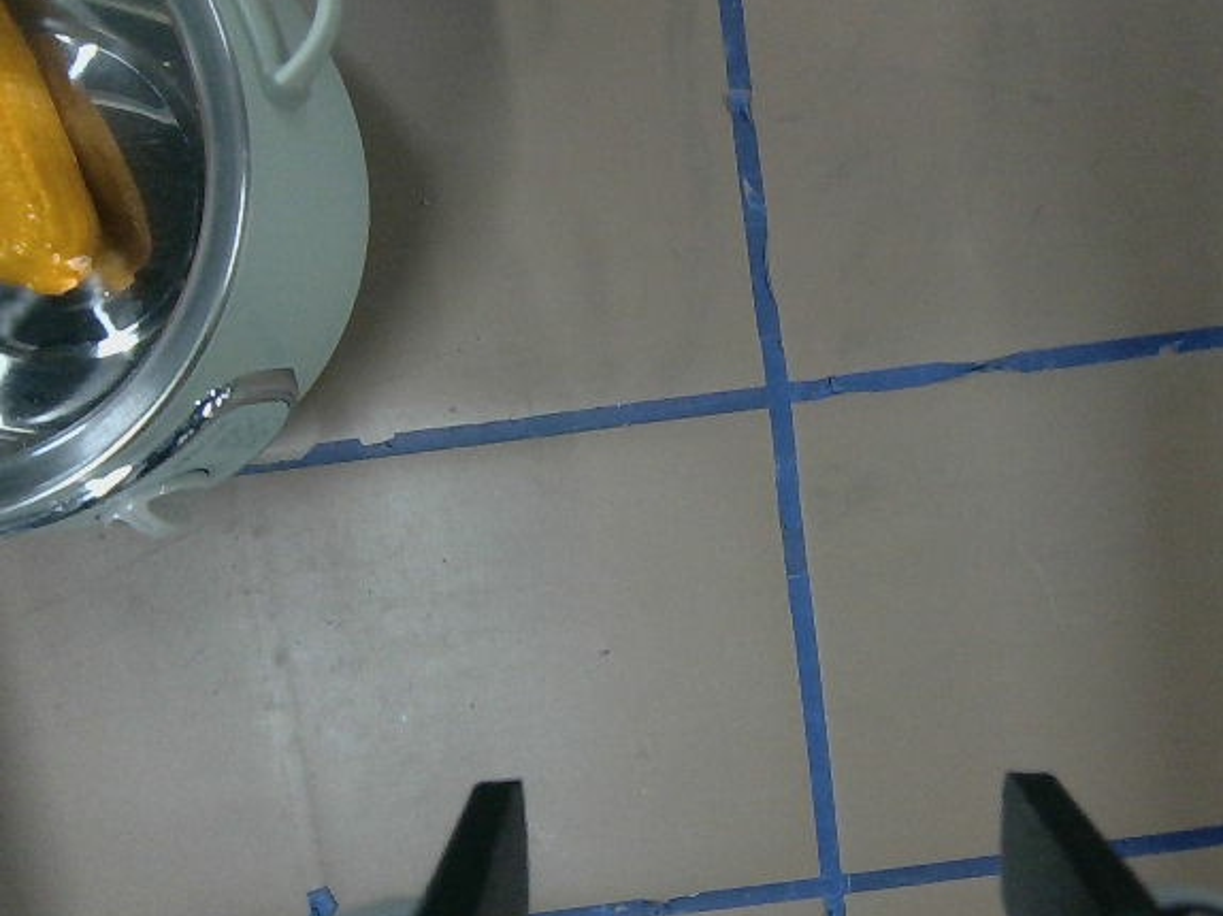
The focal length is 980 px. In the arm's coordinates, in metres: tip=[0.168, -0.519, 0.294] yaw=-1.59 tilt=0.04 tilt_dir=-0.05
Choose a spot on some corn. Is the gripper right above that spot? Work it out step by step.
Corn: pixel (50, 224)
Where the gripper would land: (714, 553)
Gap right in the picture ≈ -0.240 m
Gap up in the picture ≈ 0.135 m
Picture right, in the arm's axes = (cos(yaw), sin(yaw)) = (cos(-1.59), sin(-1.59)) = (-0.019, -1.000)
Picture up, in the arm's axes = (-sin(yaw), cos(yaw)) = (1.000, -0.019)
Move = gap right × picture right + gap up × picture up = -0.240 × (-0.019, -1.000) + 0.135 × (1.000, -0.019) = (0.140, 0.237) m
New position = tip + move = (0.168, -0.519) + (0.140, 0.237) = (0.308, -0.282) m
Distance to move = √(0.140² + 0.237²) = 0.275 m
Lined up (within 0.02 m)? 0.275 ≥ 0.02, so no
